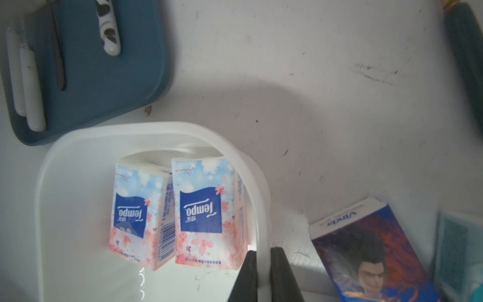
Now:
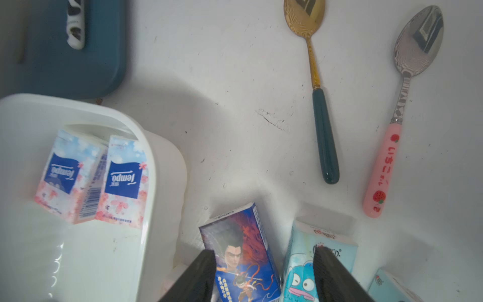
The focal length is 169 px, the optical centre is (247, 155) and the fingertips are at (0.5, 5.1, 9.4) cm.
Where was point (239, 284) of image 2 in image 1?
out of view
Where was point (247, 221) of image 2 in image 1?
[387, 226]
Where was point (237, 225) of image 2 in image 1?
[372, 233]
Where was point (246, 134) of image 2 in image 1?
[341, 105]
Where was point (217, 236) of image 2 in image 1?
[343, 251]
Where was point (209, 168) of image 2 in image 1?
[296, 160]
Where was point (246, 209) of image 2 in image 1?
[380, 209]
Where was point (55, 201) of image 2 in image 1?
[130, 248]
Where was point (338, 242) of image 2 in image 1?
out of view
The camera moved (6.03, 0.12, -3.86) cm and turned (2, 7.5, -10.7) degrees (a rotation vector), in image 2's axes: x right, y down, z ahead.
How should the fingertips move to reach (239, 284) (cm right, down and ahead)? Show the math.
Match in image 1: out of view, so can't triangulate
Estimated depth ≈ 14.6 cm
Right of the camera ≈ -0.7 cm
Down from the camera ≈ 10.4 cm
Offset = (right, down, depth) - fingertips = (-0.7, 10.4, 14.6) - (0.5, 5.1, 9.4) = (-1.2, 5.3, 5.2) cm
Is that point where the fingertips would close? no
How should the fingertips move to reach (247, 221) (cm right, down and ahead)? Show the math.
Match in image 1: (387, 226)
Lens distortion: small
With the camera's turn undone = (387, 226) rotated by (-2, -7.5, 10.7) degrees = (341, 248)
Disparity in x = 341 - 247 = 94 px
Pixels from centre = 341 - 247 = 94 px
Depth = (focal length · move right - pixels from centre · move ahead) / disparity = (169 · 6.03 - 94 · (-3.86)) / 94 = (1019.07 - (-362.84)) / 94 = 1381.91 / 94 = 14.7 cm
Right of the camera ≈ -0.1 cm
Down from the camera ≈ 5.4 cm
Offset = (right, down, depth) - fingertips = (-0.1, 5.4, 14.7) - (0.5, 5.1, 9.4) = (-0.6, 0.3, 5.3) cm
Is that point where the fingertips would close? no
